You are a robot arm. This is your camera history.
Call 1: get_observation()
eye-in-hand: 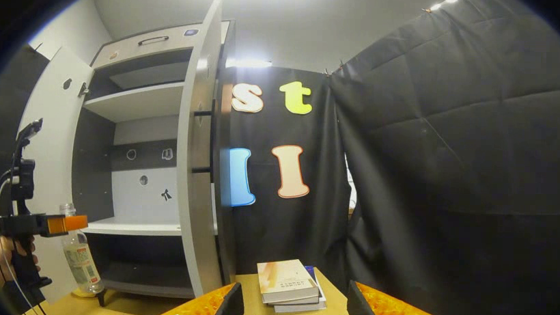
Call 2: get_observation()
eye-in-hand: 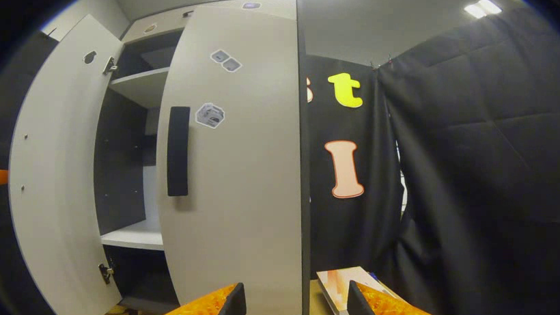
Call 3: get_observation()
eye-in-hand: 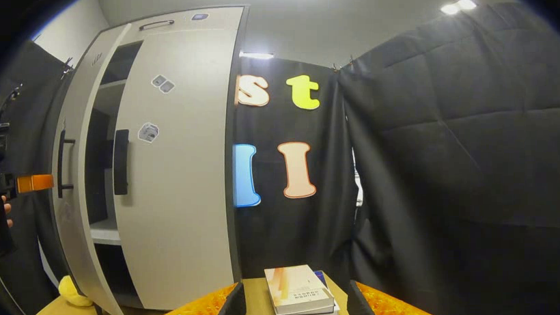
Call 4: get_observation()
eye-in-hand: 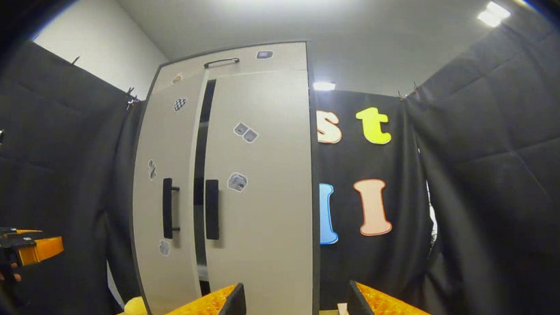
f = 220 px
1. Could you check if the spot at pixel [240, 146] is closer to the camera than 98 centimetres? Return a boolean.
True
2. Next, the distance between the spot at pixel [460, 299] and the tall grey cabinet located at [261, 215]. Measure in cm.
91.6 centimetres
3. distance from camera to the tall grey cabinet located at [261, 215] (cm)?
43.4 centimetres
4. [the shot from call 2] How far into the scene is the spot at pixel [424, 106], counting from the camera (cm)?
80.9 centimetres
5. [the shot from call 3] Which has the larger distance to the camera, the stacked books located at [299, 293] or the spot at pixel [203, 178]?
The stacked books located at [299, 293]
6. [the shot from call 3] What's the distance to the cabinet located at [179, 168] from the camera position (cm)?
39.8 centimetres
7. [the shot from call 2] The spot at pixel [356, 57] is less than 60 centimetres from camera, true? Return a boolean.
False
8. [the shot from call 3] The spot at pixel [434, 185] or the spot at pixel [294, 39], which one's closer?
The spot at pixel [434, 185]
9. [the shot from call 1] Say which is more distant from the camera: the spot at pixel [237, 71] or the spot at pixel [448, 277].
The spot at pixel [237, 71]
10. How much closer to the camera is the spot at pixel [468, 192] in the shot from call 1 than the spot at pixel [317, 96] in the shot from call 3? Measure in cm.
75.0 centimetres
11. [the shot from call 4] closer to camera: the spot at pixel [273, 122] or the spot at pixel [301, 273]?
The spot at pixel [301, 273]
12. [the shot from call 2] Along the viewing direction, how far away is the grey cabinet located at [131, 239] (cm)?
39.3 centimetres
